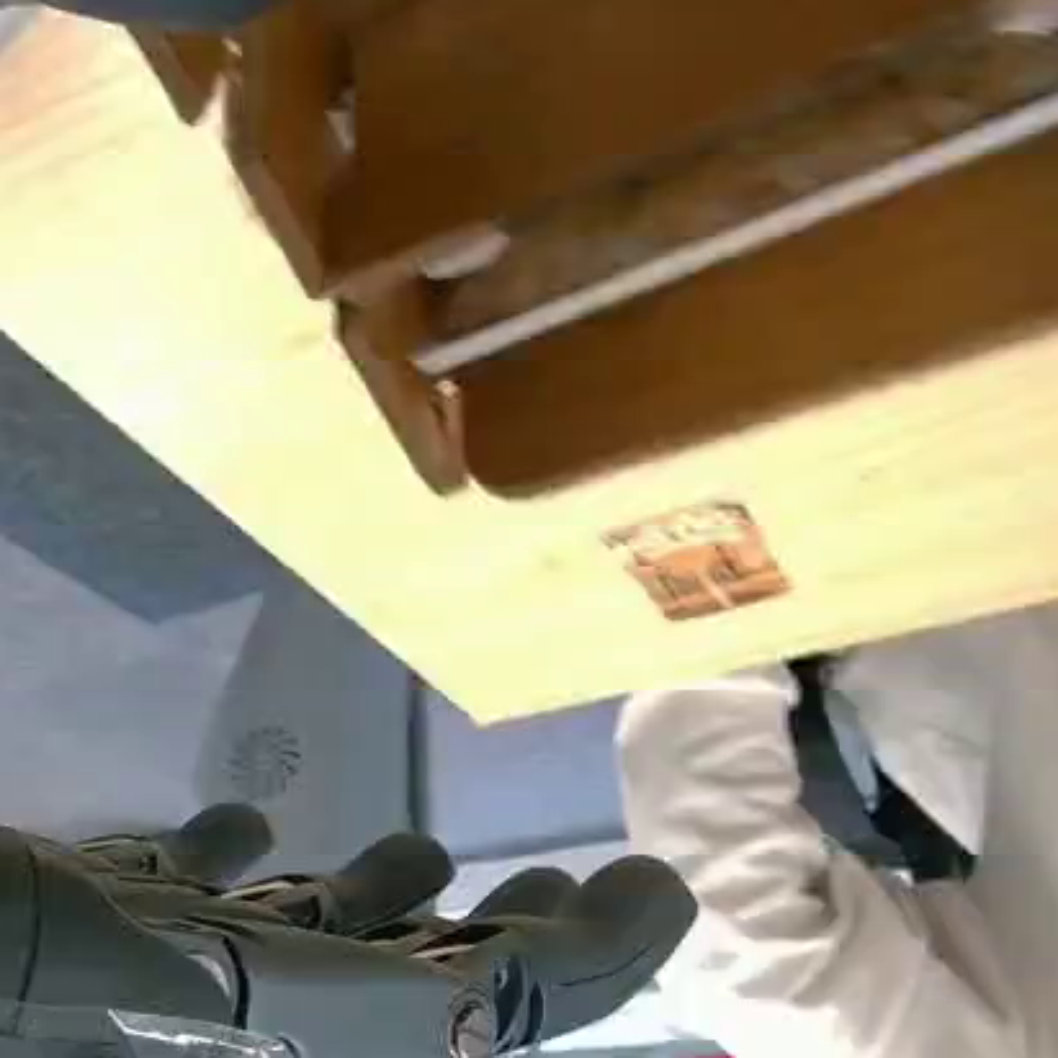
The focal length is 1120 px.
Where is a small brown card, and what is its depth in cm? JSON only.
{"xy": [701, 567], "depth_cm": 46.1}
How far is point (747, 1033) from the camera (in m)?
0.651
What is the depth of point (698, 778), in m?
0.672
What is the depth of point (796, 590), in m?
0.482
